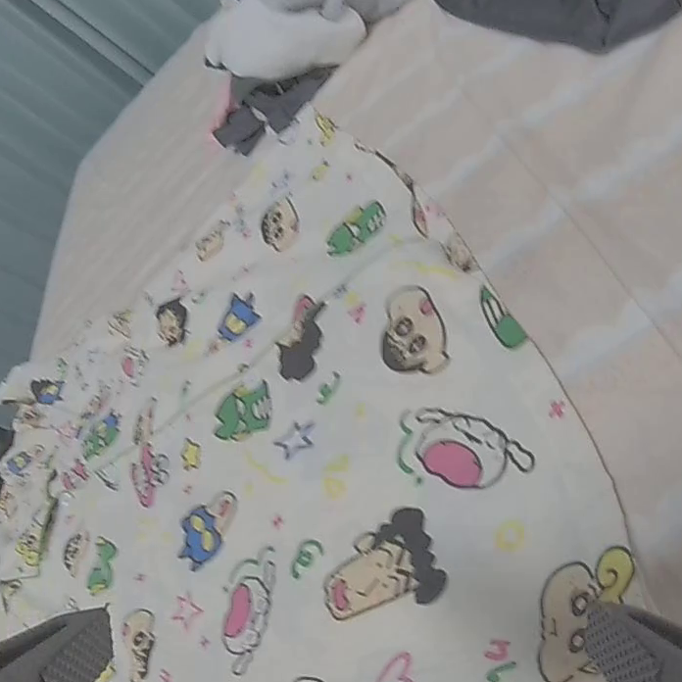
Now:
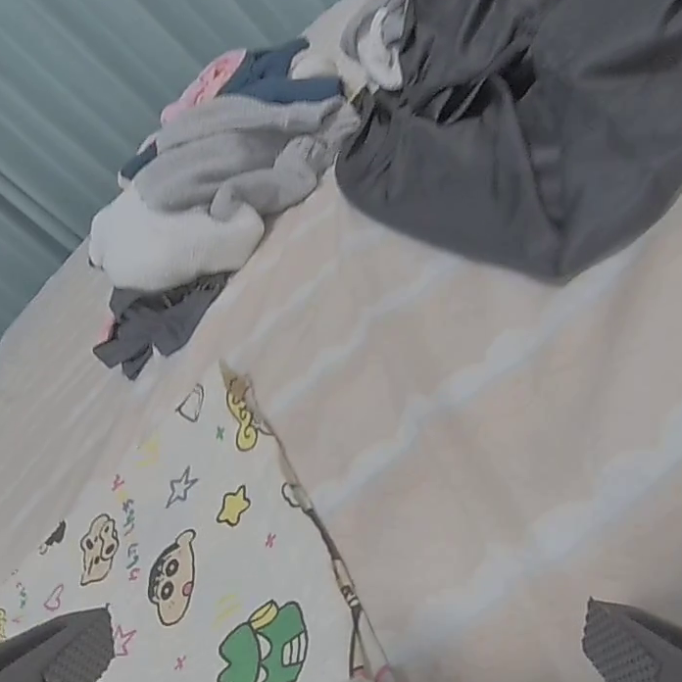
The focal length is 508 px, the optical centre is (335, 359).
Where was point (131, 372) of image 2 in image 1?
[245, 149]
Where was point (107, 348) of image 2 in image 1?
[222, 131]
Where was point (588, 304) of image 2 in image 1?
[623, 65]
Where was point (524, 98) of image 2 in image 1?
out of view
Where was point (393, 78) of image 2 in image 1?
out of view
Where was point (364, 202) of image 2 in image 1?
[455, 7]
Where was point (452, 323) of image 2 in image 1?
[527, 80]
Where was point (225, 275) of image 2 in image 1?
[332, 68]
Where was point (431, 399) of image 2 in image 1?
[511, 123]
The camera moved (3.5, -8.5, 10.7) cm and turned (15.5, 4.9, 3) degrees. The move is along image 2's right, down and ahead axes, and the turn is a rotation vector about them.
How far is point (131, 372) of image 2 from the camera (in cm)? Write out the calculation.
Match in image 1: (245, 149)
Lens distortion: too large to triangulate
Estimated depth ≈ 44.5 cm
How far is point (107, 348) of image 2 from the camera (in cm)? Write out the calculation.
Match in image 1: (222, 131)
Lens distortion: too large to triangulate
Estimated depth ≈ 45.5 cm
